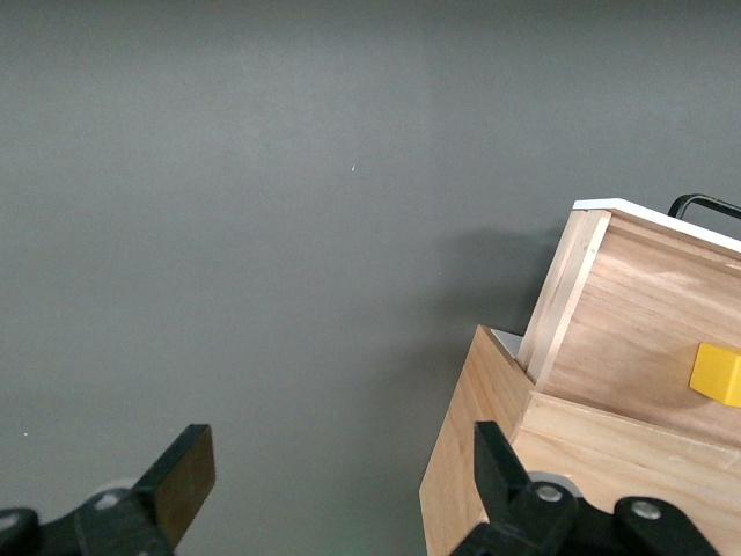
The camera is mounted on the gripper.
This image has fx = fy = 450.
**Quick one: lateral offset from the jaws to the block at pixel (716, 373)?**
342 millimeters right

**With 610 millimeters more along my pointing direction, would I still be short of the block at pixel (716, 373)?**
no

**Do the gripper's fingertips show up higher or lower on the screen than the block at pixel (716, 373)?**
lower

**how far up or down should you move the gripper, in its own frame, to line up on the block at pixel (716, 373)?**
49 millimeters down

